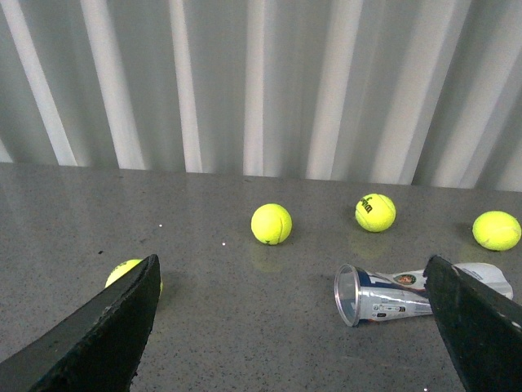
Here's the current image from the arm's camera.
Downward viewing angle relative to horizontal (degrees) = 30
